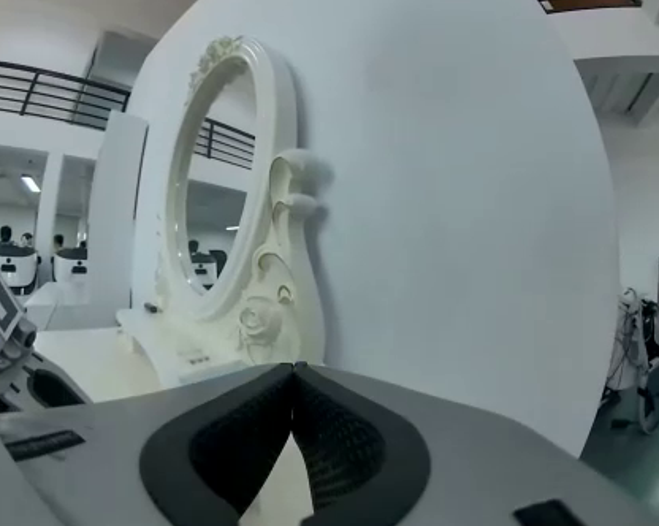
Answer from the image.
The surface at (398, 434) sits 6.4 centimetres from the camera.
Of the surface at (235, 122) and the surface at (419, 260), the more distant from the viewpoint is the surface at (235, 122).
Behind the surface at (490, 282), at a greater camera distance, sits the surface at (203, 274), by 30.5 centimetres.
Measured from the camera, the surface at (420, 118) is 25.4 centimetres away.
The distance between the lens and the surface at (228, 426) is 6.7 centimetres.
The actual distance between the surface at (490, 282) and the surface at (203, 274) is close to 55.4 centimetres.
